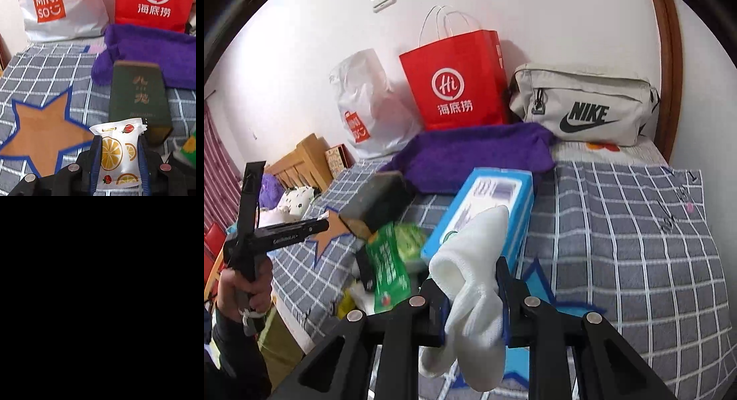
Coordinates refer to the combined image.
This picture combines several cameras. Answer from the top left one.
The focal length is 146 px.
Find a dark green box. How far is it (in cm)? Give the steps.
Pixel: (140, 97)
Edge pixels: (109, 101), (169, 106)
Size in pixels = sqrt((169 - 109)^2 + (106 - 101)^2) = 60 px
Real size ≈ 7.7 cm
Depth = focal length * real size / size in pixels = 146 * 7.7 / 60 = 18.7 cm
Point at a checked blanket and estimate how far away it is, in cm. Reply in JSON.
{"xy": [26, 71], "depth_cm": 28.6}
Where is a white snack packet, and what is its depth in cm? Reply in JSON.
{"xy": [119, 152], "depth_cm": 11.8}
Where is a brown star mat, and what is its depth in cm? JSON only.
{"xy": [45, 128], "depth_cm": 20.9}
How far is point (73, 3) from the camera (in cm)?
26.5
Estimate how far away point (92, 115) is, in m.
0.227
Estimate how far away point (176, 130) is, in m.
0.227
